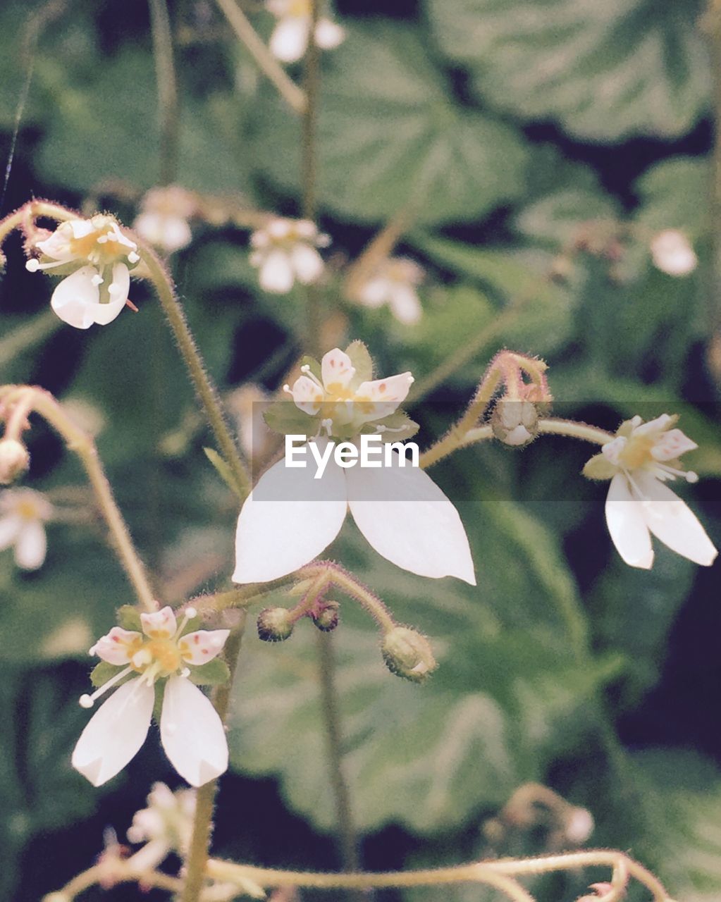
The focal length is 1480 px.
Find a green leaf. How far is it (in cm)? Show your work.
Position in the image: (392, 137)
Edge pixels: (257, 105), (522, 177)
Span in pixels = sqrt((522 - 257)**2 + (177 - 105)**2) = 275 px
Actual span ~ 5.3 cm
Distance = focal length * actual span / span in pixels = 1480 * 5.3 / 275 = 28.5 cm
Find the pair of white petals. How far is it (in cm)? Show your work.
Position in the image: (373, 506)
Edge pixels: (239, 517), (461, 522)
Span in pixels = sqrt((461 - 239)**2 + (522 - 517)**2) = 222 px
Actual span ~ 1.8 cm
Distance = focal length * actual span / span in pixels = 1480 * 1.8 / 222 = 12.0 cm
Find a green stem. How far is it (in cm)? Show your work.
Position in the image: (196, 371)
Edge pixels: (146, 246), (247, 493)
Span in pixels = sqrt((247 - 146)**2 + (493 - 246)**2) = 267 px
Actual span ~ 2.4 cm
Distance = focal length * actual span / span in pixels = 1480 * 2.4 / 267 = 13.3 cm
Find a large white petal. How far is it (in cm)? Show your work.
Position in the image: (288, 521)
Edge pixels: (235, 582), (335, 463)
Span in pixels = sqrt((335 - 235)**2 + (582 - 463)**2) = 155 px
Actual span ~ 1.3 cm
Distance = focal length * actual span / span in pixels = 1480 * 1.3 / 155 = 12.4 cm
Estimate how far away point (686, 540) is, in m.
0.13
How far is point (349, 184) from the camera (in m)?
0.28
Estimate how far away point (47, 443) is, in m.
0.25
